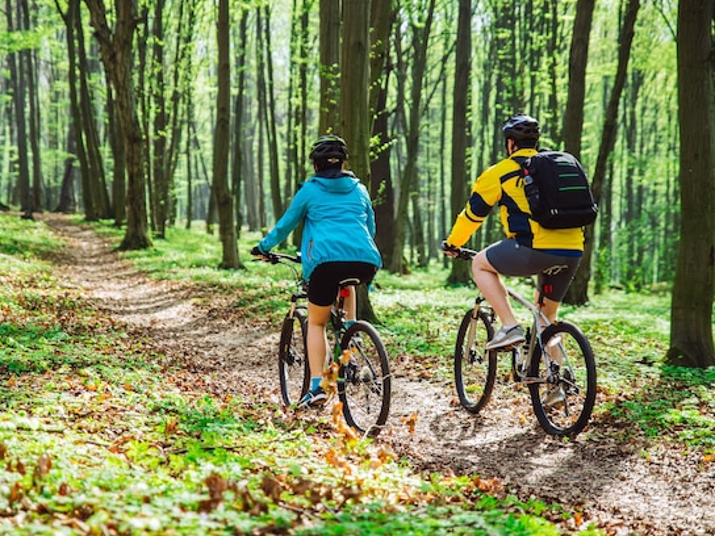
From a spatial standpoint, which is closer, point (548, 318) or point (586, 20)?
point (548, 318)

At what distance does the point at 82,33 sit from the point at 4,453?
2535 centimetres

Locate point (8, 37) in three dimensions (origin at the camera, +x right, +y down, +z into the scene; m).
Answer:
(-12.31, -8.13, 23.64)

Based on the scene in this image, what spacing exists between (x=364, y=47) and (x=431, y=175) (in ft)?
126

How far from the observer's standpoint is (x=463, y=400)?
665 cm

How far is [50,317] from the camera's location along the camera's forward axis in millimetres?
9734

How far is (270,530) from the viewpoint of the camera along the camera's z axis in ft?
10.1

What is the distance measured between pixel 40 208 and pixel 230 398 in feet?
111

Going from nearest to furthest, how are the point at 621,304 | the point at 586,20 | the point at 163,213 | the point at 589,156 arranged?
the point at 586,20 < the point at 621,304 < the point at 163,213 < the point at 589,156

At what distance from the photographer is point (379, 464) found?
14.0ft

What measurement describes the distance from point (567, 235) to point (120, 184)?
24539mm

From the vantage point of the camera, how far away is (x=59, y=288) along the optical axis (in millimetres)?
12801

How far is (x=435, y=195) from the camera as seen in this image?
154 ft

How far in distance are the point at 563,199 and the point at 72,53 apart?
85.0 feet

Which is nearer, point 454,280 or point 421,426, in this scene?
point 421,426

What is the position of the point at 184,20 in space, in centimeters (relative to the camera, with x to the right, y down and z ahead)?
(-808, -1157, 3154)

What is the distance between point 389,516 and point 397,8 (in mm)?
15936

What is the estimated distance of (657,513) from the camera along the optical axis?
4469 mm

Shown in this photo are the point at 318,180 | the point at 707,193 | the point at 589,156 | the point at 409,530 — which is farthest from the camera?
the point at 589,156

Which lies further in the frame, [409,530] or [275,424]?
[275,424]

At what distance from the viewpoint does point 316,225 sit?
5340 millimetres

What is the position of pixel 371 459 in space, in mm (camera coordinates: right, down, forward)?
(89, 1250, 4450)

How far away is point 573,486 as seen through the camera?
481 cm
